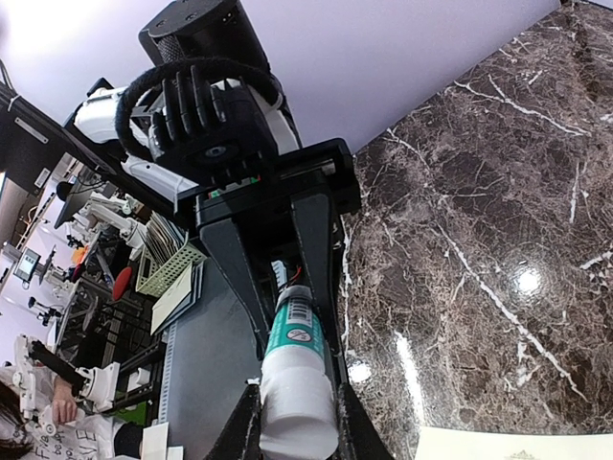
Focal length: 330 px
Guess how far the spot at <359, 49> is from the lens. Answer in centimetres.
It's 51.4 cm away.

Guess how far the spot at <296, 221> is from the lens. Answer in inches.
Around 6.2 in.

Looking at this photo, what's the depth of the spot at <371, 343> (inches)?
The camera is 15.1 in from the spot at <371, 343>.

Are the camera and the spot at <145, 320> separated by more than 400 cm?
no

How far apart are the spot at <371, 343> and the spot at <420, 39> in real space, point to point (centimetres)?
approx 52.1 cm

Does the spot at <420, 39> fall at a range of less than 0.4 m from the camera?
no

